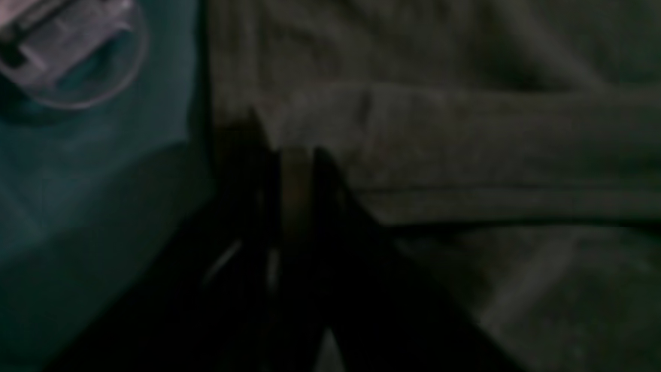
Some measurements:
Prompt: Estimate the camera's range to the surface at (322,77). Give it in cm.
Response: 14.1

Prompt: How far off is the surface at (360,185) from whoever took this picture, in cm?
Response: 13.1

Prompt: Based on this photo, what's the distance between the surface at (411,49) and the surface at (322,77), in cm?
Response: 3.2

Prompt: What's the distance between the surface at (623,234) and the surface at (520,63), in cm?
Response: 6.4

